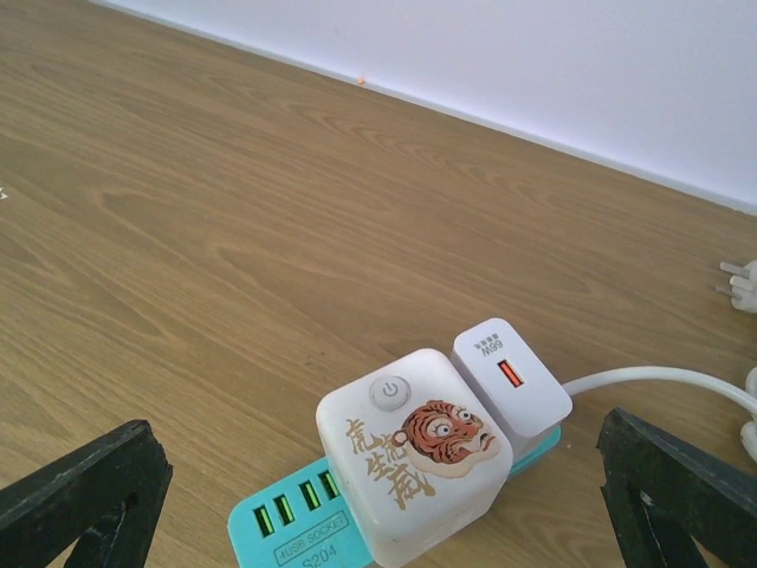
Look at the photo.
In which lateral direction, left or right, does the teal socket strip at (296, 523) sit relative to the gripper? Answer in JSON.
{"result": "left"}
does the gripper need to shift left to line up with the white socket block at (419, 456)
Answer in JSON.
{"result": false}
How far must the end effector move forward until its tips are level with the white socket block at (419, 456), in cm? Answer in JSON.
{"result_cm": 4.3}
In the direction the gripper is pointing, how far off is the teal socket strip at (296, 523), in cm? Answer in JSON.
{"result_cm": 6.0}
